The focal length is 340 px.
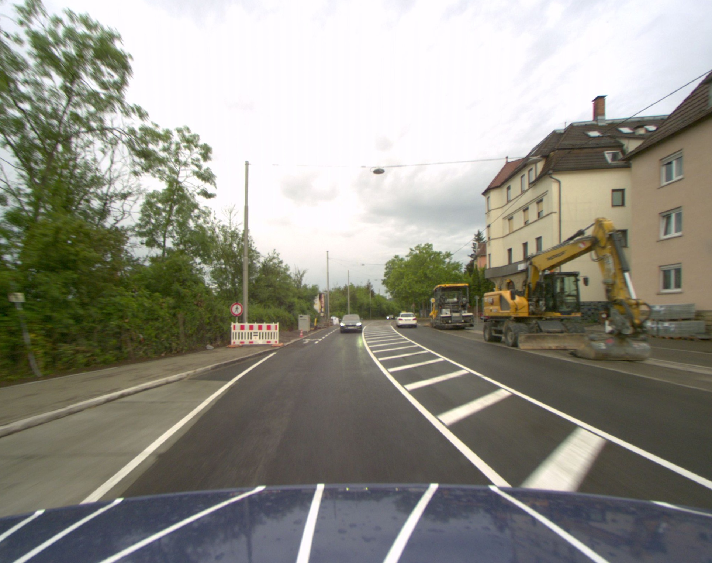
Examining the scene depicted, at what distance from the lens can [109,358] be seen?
8.63m

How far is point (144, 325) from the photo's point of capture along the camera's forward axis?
9882mm

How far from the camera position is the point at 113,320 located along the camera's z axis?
8.80 m

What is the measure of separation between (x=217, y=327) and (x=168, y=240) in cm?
589

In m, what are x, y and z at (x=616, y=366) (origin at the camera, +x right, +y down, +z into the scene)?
(7.64, 2.57, 10.67)

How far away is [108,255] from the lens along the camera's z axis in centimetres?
890

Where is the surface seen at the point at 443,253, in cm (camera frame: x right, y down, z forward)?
(1410, -435, 5864)

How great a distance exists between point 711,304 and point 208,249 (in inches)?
932

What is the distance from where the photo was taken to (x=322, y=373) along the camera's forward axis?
9063 mm

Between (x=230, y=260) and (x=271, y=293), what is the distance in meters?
4.25

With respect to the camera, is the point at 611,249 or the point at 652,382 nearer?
the point at 652,382

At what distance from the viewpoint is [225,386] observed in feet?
24.3

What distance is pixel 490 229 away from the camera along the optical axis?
131ft

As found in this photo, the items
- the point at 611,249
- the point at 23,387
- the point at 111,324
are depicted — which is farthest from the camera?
the point at 611,249

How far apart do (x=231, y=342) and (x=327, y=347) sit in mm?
4622

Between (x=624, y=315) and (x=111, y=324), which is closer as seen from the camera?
(x=111, y=324)

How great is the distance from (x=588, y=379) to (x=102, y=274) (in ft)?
44.7

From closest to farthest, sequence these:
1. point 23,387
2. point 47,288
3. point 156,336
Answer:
point 23,387 → point 47,288 → point 156,336

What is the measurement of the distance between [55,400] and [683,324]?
24091 millimetres

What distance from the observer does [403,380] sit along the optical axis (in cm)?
855

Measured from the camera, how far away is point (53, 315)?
7.26 m

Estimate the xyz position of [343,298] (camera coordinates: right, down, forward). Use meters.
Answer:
(-3.01, 3.64, 68.09)

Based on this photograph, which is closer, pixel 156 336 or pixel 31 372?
pixel 31 372
